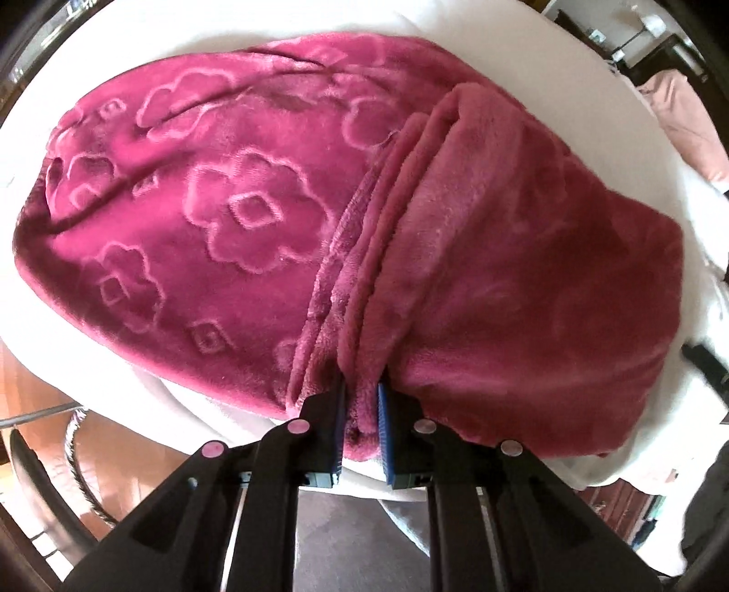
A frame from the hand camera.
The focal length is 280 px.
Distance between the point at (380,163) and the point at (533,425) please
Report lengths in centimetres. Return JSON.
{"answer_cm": 16.9}
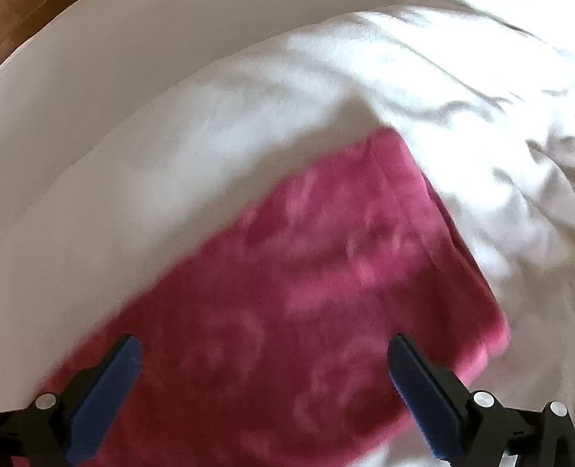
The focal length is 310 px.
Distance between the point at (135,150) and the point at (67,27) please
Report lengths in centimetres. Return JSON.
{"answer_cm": 84.2}
